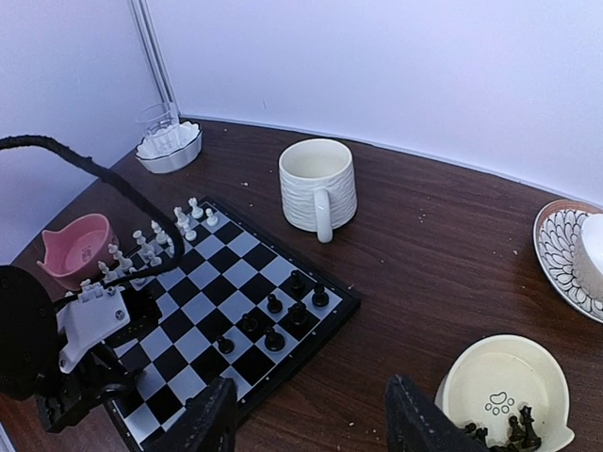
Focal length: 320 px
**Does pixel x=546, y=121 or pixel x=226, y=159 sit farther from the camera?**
pixel x=226, y=159

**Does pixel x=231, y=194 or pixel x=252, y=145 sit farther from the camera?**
pixel x=252, y=145

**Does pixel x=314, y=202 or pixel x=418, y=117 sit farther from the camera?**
pixel x=418, y=117

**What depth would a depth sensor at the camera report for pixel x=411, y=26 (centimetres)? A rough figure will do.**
41 cm

